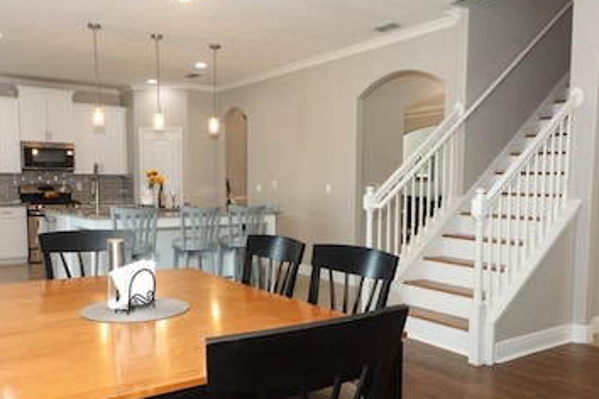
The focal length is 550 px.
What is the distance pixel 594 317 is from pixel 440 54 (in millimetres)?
2719

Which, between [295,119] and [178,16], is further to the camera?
[295,119]

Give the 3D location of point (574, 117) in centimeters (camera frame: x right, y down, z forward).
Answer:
(206, -61, 418)

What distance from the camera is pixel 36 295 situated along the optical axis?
2173 millimetres

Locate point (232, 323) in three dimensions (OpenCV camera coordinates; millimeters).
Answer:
(-220, 410, 1774)

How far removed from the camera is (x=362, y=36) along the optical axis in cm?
580

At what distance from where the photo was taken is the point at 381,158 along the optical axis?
6.59m

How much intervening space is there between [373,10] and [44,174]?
5.80 m

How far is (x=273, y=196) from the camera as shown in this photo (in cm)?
762

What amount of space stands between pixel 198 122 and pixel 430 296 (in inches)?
210

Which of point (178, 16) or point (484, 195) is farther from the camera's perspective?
point (178, 16)

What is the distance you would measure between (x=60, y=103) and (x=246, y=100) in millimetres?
2785

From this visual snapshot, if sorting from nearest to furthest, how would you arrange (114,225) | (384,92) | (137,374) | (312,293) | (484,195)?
1. (137,374)
2. (312,293)
3. (484,195)
4. (114,225)
5. (384,92)

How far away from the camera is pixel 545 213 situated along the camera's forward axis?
428 centimetres

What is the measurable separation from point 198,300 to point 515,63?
164 inches

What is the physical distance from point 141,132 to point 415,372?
6247mm

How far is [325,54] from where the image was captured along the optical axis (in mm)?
6541

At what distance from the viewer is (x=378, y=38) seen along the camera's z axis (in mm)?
5855

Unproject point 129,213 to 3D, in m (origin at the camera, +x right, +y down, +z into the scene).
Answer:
(-1.45, 0.13, 4.65)

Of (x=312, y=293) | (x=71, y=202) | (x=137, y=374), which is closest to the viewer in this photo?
(x=137, y=374)

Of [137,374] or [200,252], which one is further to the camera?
[200,252]

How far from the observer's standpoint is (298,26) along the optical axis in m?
5.37

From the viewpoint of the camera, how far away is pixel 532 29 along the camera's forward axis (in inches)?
217
